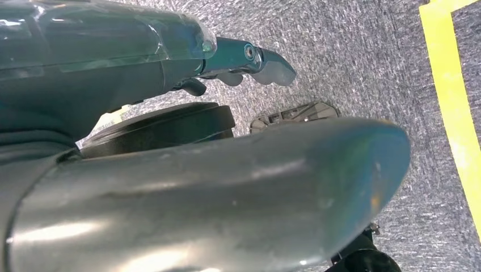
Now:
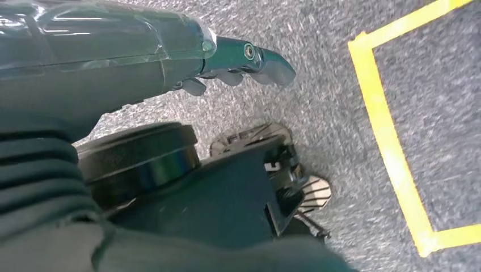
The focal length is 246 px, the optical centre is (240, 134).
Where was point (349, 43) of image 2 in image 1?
[420, 7]
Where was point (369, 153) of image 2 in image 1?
[433, 140]
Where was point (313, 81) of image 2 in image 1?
[370, 55]
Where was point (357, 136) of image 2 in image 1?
[419, 120]
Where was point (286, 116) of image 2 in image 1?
[335, 95]
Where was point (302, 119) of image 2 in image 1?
[353, 98]
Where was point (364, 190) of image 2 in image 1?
[422, 181]
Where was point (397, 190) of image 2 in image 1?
[466, 184]
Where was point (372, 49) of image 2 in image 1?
[452, 12]
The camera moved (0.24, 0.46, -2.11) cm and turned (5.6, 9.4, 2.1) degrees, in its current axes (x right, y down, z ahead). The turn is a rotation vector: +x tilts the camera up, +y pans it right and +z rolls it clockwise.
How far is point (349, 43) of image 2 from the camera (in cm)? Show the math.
Match in image 1: (420, 7)
Lens distortion: small
Without the rotation = (420, 7) rotated by (-5.6, -9.4, -2.1) degrees = (355, 41)
Parallax in x = 355 - 349 = 6 px, too small to triangulate
Depth: about 44.1 cm
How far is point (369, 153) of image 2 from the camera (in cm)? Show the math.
Match in image 1: (433, 140)
Lens distortion: small
Without the rotation = (433, 140) rotated by (-5.6, -9.4, -2.1) degrees = (376, 157)
Parallax in x = 376 - 369 = 7 px, too small to triangulate
Depth: about 44.9 cm
